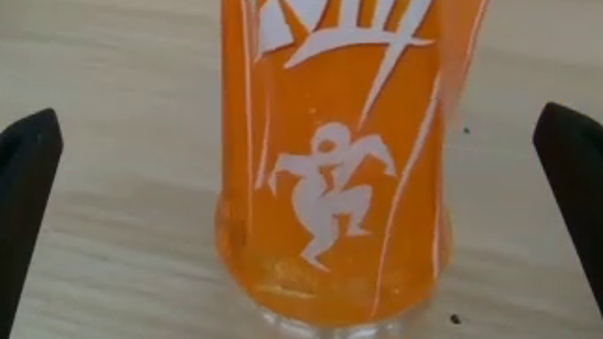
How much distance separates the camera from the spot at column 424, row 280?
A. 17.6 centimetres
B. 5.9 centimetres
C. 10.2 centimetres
A
